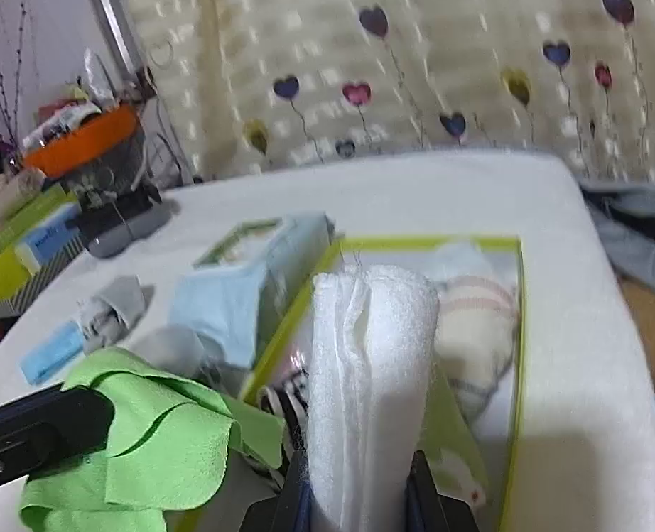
Estimate the real-world distance between the spot at [259, 295] and the spot at [591, 250].
A) 17.8 cm
B) 11.5 cm
C) 27.6 cm
D) 7.4 cm

C)

What's the depth of the spot at [591, 250] in this frame?
A) 32.9 cm
B) 54.9 cm

A)

Measure the straight-line distance from the spot at [112, 200] to the spot at [14, 496].
A) 47.1 cm
B) 11.6 cm
C) 23.4 cm
D) 5.7 cm

A)

Depth of the spot at [354, 327] from the viewer?
A) 5.9 cm
B) 3.3 cm
C) 10.6 cm

C)

how far past the spot at [112, 200] is the spot at [28, 174], depth-wise
A) 14.7 cm
B) 7.1 cm

A)

the depth at the spot at [14, 496]?
A) 88.4 cm
B) 48.5 cm
C) 26.6 cm
D) 14.6 cm

C)

